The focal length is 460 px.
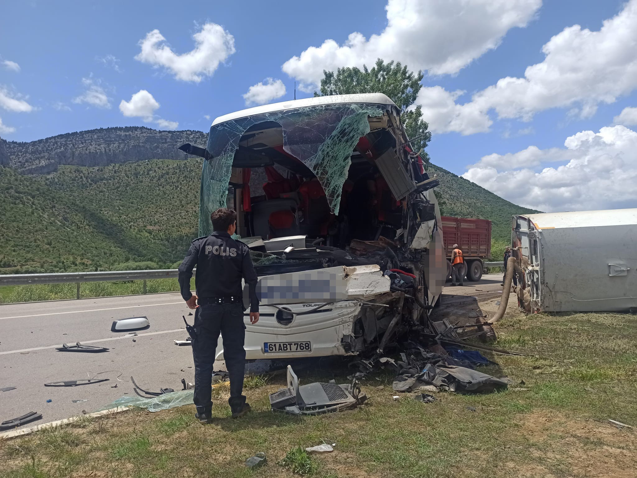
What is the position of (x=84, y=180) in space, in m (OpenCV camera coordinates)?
(-28.36, -7.13, 56.25)

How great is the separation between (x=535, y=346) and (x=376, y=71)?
22.8 meters

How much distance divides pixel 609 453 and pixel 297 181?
4.95 metres

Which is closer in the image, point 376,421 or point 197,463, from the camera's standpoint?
point 197,463

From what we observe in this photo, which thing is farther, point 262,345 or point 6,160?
point 6,160

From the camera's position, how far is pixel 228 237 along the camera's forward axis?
3938mm

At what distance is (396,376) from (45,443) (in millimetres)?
3117

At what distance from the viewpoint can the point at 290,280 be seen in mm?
4719

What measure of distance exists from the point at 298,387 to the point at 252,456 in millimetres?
1217

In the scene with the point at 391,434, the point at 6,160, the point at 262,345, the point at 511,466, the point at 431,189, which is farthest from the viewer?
the point at 6,160

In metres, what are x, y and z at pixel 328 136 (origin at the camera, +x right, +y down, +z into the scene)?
(0.11, -1.11, 5.05)

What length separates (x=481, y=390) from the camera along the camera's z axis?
4277mm

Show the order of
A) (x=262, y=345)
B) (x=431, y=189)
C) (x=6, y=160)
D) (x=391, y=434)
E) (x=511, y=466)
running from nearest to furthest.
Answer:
(x=511, y=466) → (x=391, y=434) → (x=262, y=345) → (x=431, y=189) → (x=6, y=160)

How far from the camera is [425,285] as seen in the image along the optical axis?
6.27m

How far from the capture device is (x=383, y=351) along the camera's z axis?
4969mm

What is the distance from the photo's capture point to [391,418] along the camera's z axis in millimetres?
3658

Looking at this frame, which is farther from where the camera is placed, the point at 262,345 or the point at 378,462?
the point at 262,345

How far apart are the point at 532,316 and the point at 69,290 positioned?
44.4 feet

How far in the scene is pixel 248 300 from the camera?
422cm

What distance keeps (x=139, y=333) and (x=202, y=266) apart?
5068 mm

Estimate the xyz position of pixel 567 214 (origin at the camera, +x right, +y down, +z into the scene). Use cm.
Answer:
(517, -50, 962)

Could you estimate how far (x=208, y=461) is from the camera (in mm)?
2939

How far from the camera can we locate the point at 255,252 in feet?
16.8
